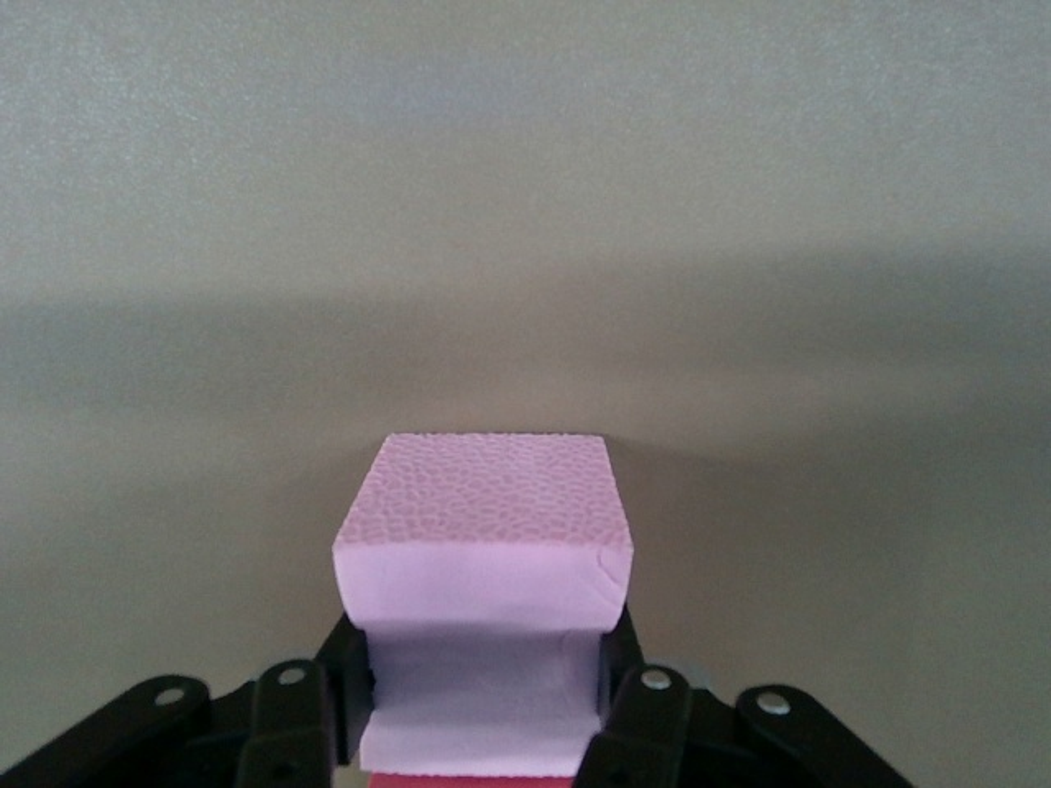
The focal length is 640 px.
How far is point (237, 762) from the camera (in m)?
0.104
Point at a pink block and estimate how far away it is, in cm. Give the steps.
Location: (483, 545)
Edge pixels: (345, 605), (621, 605)
Apparent span = 621 - 345 = 276 px
Real span ~ 5.5 cm
Distance from the camera = focal length * real span / apparent span = 640 * 5.5 / 276 = 12.8 cm
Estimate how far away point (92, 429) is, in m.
0.172
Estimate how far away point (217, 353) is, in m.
0.166
